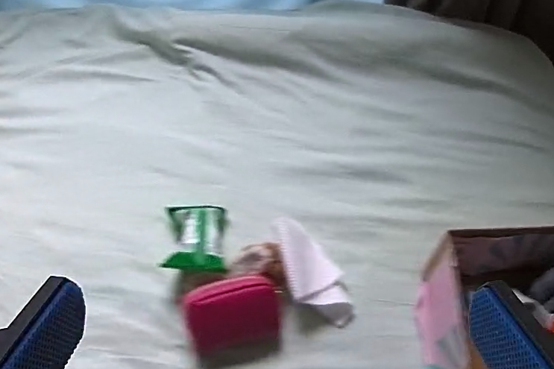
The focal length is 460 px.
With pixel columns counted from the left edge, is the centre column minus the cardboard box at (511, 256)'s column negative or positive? negative
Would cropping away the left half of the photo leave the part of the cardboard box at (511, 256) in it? yes
